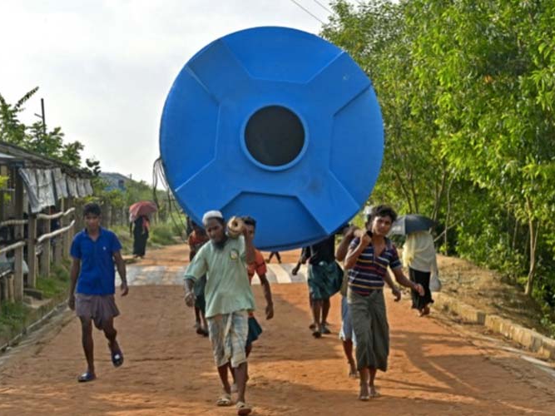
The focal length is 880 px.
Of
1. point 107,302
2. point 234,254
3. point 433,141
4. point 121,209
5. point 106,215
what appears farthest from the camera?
point 121,209

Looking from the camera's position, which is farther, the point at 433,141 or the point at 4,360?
the point at 433,141

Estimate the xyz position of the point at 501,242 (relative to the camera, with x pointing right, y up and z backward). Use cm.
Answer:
(477, -74, -1883)

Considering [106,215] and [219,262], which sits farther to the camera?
[106,215]

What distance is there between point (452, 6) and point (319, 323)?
475 centimetres

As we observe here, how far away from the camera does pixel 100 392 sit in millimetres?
7599

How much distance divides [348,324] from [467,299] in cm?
693

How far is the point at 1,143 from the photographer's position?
465 inches

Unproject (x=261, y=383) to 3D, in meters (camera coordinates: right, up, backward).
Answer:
(-0.14, -1.59, -7.96)

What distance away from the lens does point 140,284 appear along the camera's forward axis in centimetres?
1658

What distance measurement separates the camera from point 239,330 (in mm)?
6702

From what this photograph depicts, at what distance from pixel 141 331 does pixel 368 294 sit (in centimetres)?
491

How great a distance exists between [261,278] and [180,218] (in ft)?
3.12

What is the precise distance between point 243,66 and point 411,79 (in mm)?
9339

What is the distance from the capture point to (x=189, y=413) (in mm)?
6743

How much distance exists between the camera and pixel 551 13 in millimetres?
10663

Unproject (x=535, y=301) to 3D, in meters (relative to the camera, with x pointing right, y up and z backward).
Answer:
(4.73, -1.72, -16.22)

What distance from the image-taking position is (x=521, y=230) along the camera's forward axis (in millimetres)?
19570

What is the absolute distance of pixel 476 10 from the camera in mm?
11707

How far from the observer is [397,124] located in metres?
17.5

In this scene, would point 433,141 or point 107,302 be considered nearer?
point 107,302

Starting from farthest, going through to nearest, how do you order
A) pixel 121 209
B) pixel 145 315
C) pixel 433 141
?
pixel 121 209 > pixel 433 141 > pixel 145 315

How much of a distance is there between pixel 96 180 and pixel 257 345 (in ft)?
68.2
